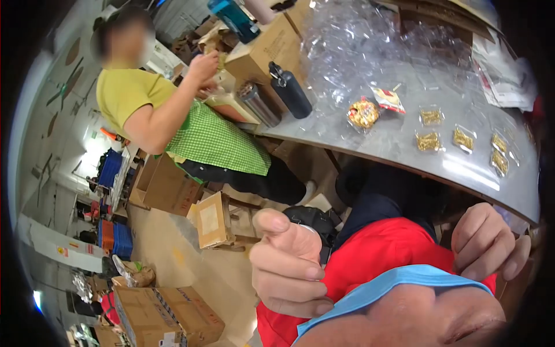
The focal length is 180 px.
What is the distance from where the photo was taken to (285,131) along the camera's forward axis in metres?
0.57

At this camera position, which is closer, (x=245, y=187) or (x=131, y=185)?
(x=245, y=187)

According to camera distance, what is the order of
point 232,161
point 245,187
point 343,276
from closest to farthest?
1. point 343,276
2. point 232,161
3. point 245,187

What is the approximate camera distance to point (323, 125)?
1.675ft

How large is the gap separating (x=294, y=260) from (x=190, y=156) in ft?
1.82

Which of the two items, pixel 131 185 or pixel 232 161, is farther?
pixel 131 185

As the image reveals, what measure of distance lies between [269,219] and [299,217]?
583 millimetres

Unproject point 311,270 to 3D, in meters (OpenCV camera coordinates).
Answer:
(0.022, 0.063, 0.109)

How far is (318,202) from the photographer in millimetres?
728

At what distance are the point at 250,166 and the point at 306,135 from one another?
27.2 cm

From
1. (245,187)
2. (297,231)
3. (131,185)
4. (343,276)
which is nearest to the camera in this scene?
(297,231)

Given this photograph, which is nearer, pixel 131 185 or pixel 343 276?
pixel 343 276

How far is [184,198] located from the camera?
4.259 ft

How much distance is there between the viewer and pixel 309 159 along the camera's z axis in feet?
4.42

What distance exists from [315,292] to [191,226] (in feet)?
6.23

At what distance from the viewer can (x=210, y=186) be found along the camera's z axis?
1.79 metres

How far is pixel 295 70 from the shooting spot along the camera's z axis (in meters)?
0.55

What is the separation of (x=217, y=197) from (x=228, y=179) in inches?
17.90

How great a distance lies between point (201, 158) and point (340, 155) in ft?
3.10

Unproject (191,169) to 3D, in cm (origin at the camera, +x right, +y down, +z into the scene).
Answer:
(-32.4, -3.2, 60.0)

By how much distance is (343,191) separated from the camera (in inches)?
42.70

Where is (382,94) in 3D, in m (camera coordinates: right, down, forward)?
(0.290, -0.236, 0.400)

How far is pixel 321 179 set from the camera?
4.111 ft
